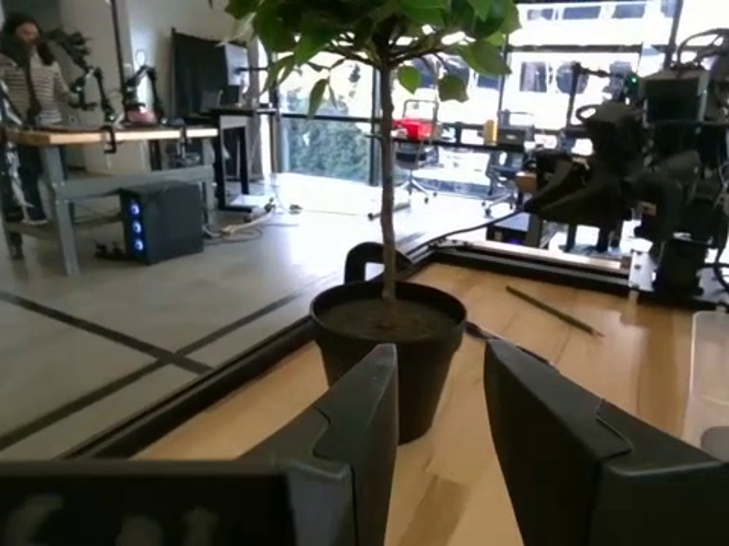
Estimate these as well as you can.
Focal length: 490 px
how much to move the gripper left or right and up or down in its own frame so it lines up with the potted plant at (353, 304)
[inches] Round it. left by 2 in, down by 4 in
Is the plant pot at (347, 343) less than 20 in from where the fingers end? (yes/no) yes
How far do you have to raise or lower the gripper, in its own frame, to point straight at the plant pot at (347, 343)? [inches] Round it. down by 4 in
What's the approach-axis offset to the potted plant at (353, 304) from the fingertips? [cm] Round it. 29 cm
